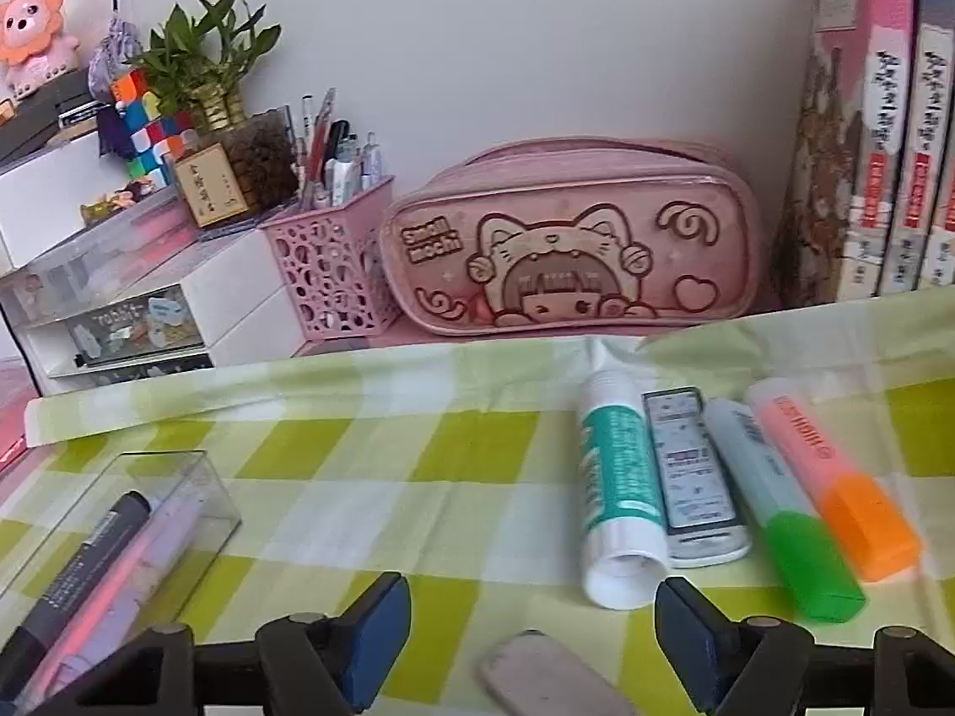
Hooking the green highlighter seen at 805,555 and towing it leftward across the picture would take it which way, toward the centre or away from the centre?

toward the centre

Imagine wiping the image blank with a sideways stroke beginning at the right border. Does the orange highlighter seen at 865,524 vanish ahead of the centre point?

yes

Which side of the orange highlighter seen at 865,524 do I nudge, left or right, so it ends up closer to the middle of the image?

right

